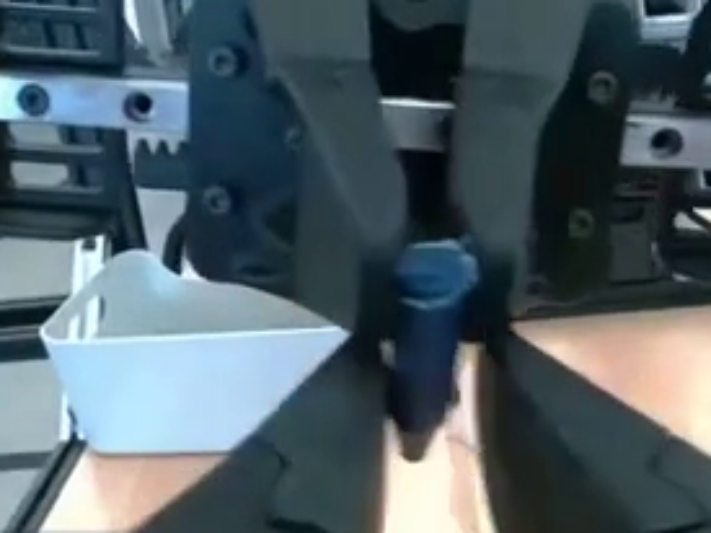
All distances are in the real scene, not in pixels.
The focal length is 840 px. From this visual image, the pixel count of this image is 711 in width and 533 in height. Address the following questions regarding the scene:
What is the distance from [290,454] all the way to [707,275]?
134 mm

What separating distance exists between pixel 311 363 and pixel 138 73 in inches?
12.29

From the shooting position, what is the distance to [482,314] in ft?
0.349

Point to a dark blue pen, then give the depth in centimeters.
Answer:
(422, 309), 9.9 centimeters

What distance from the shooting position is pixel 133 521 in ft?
1.468

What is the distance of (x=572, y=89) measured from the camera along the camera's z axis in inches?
5.99

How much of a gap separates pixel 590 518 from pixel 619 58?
10.9 cm

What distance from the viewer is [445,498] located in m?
0.437

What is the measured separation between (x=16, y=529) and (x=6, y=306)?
0.264 meters

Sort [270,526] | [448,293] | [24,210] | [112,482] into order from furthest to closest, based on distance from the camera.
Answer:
[112,482] > [24,210] > [448,293] > [270,526]

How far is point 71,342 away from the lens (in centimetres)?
46.7

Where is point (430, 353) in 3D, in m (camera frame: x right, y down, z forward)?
(0.009, 0.010, 0.102)

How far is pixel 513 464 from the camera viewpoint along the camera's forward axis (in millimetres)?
87

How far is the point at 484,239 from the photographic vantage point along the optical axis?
108mm

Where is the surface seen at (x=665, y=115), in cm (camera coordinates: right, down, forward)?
(6.2, -3.0, 16.5)

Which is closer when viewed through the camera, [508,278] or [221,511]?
[221,511]

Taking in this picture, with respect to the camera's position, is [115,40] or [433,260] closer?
[433,260]

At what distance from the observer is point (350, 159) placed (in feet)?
0.374
